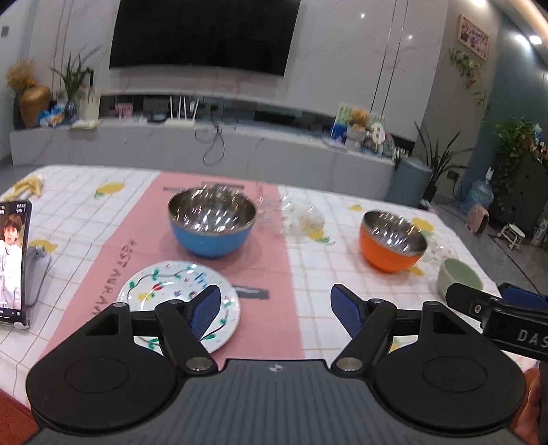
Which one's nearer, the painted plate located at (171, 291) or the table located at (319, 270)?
The painted plate
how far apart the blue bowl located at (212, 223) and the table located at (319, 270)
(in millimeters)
181 millimeters
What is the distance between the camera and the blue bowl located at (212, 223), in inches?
15.1 inches
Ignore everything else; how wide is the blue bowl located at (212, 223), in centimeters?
12.5 centimeters
